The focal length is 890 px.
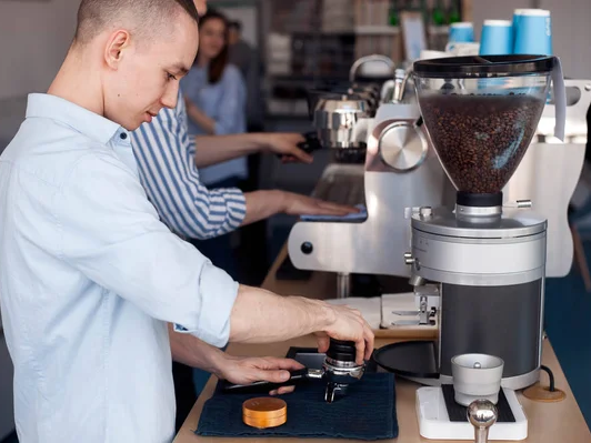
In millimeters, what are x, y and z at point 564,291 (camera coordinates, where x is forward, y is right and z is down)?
(5804, 1752, 455)

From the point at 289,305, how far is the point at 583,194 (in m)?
5.09

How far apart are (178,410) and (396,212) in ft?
2.77

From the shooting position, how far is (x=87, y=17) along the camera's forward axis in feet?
4.57

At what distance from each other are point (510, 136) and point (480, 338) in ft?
1.24

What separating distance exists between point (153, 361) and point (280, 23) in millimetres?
6720

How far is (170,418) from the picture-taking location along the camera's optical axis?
4.92 feet

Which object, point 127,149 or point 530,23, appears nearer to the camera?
point 127,149

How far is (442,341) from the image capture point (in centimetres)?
167

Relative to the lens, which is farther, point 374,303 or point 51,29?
point 51,29

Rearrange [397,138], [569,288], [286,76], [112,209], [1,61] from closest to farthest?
1. [112,209]
2. [397,138]
3. [1,61]
4. [569,288]
5. [286,76]

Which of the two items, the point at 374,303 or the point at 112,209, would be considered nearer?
the point at 112,209

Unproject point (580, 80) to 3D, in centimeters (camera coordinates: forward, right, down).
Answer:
(202, 65, -32)

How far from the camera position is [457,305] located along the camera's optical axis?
5.38ft

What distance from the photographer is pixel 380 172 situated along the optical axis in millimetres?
2120

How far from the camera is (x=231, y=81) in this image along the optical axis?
5733 millimetres

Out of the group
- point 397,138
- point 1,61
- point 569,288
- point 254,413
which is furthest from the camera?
point 569,288

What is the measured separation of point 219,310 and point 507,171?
689mm

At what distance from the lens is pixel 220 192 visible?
232cm

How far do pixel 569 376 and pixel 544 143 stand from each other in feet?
8.41

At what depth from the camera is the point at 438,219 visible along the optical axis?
1677mm

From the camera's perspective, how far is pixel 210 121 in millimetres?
5579

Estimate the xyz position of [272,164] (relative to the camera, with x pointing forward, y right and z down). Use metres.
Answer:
(8.00, -0.21, -0.51)
